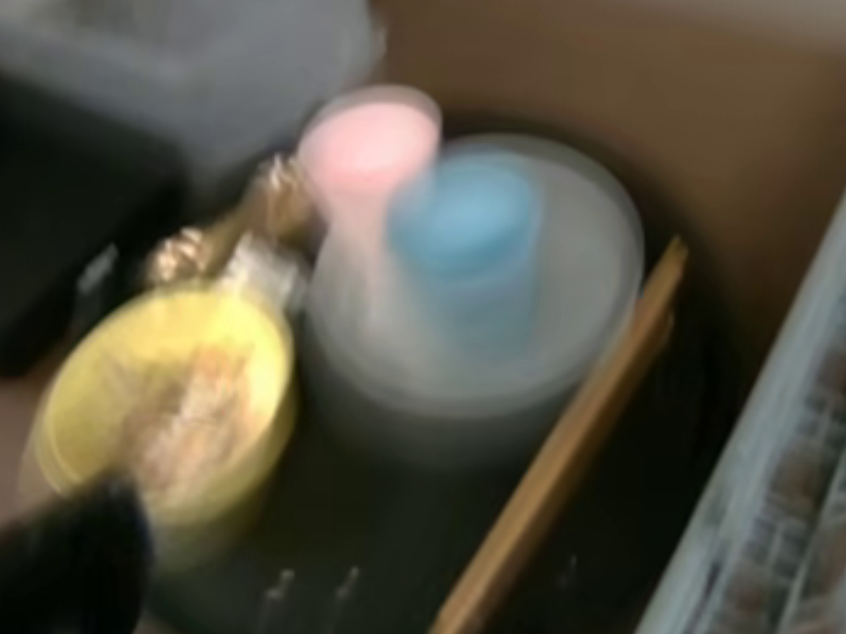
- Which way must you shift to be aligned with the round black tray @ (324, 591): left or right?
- Left.
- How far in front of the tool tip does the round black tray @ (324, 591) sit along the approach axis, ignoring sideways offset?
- 0.186 metres.
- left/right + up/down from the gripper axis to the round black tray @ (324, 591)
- Left: 0.091 metres; down: 0.230 metres.
